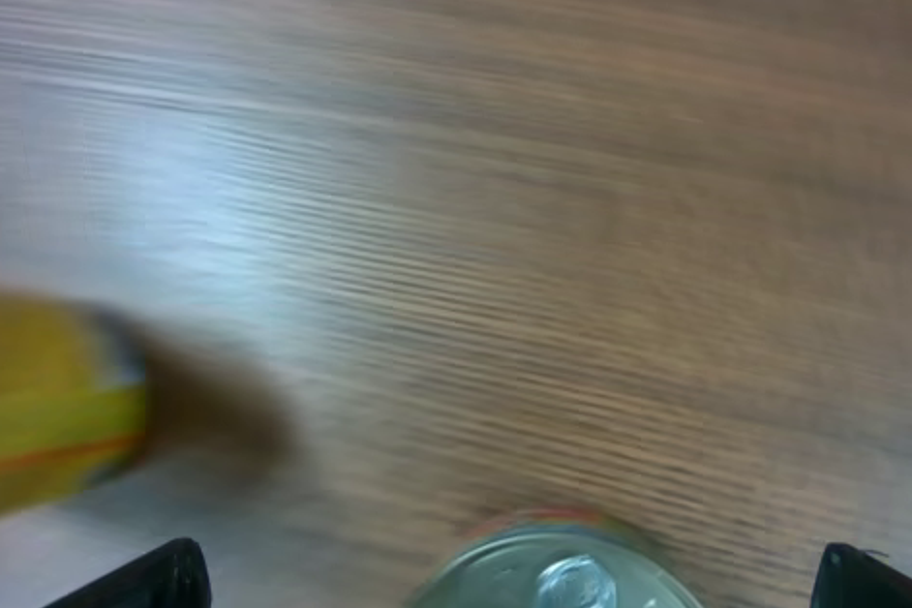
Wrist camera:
Need to align with the yellow can: what's my horizontal and vertical correction? Reply in plain English. It needs 10.8 cm to the left and 0.9 cm up.
What advance is still needed to bring the fingertips level with the yellow can? Reply in plain English. Looks like 4.9 cm.
